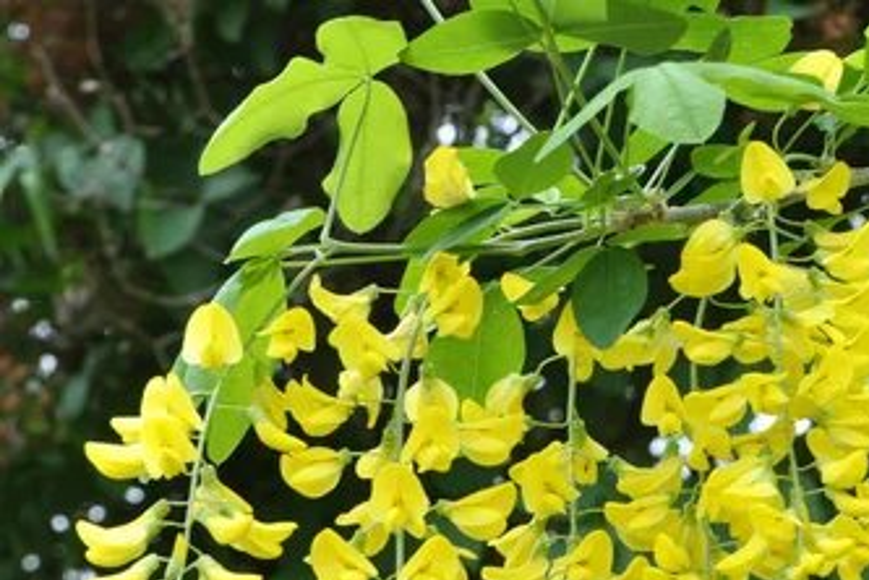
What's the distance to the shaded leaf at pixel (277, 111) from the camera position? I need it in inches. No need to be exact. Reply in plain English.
That's 34 in.
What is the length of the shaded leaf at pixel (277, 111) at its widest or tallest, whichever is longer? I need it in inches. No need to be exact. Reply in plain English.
About 2 in.
